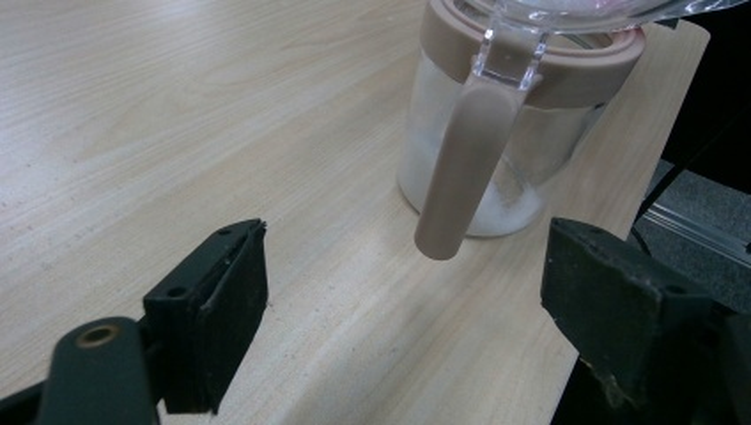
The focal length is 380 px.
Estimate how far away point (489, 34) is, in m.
0.107
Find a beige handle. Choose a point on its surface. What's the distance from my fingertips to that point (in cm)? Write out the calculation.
Where the fingertips would meet: at (410, 234), depth ≈ 11.2 cm
Beige handle: at (489, 103), depth ≈ 10.9 cm
Forward = object depth − fingertip depth = 10.9 − 11.2 = -0.3 cm
Right of the fingertips ≈ 2.2 cm
Down from the fingertips ≈ -3.7 cm
Total distance = √(forward² + right² + down²) = √((-0.3)² + 2.2² + (-3.7)²) = 4.3 cm
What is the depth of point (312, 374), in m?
0.138
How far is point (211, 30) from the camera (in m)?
0.297
